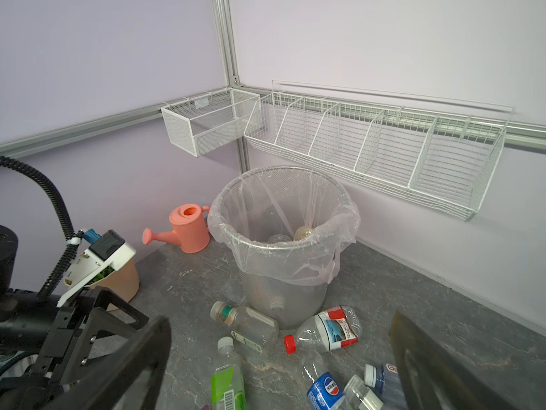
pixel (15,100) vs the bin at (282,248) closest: The bin at (282,248)
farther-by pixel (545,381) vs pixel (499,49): 73 millimeters
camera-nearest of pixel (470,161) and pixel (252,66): Pixel (470,161)
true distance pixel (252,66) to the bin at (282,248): 620 millimeters
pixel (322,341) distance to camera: 492 millimeters
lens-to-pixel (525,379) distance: 445 millimeters
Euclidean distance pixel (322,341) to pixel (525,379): 394 millimeters
